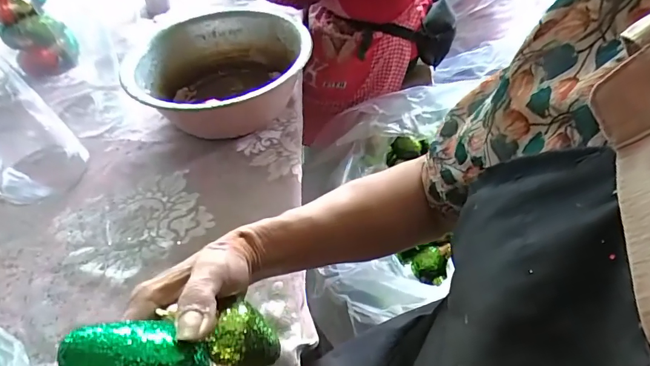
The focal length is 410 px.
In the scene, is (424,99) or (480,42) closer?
(424,99)

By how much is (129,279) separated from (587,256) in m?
0.47

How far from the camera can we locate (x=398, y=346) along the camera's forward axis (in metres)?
0.35

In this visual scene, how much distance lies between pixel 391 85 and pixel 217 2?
560 millimetres

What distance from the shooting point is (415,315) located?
16.19 inches

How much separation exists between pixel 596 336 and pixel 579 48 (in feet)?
0.46

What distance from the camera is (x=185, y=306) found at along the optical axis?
0.751 feet

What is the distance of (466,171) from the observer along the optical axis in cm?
31.4

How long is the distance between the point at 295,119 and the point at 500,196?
49.4 centimetres

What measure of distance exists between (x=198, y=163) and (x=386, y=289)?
33.8cm

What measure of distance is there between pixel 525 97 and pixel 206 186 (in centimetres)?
45.5

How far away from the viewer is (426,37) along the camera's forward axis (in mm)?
949

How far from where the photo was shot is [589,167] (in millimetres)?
180

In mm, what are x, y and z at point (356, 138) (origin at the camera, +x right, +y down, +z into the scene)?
(66, -93, 867)

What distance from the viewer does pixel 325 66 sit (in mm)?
926

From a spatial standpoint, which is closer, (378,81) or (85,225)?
(85,225)

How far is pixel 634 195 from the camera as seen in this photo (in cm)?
14.0

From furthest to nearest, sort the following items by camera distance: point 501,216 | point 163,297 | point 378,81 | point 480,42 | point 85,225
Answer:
point 480,42
point 378,81
point 85,225
point 163,297
point 501,216

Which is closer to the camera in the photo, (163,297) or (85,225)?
(163,297)

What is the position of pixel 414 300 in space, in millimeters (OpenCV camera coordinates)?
(132, 174, 605)

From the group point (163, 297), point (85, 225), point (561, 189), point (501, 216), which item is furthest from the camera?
point (85, 225)

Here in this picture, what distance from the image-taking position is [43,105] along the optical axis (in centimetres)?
59.6

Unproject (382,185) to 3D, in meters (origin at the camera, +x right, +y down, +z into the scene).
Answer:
(0.053, 0.003, 0.377)
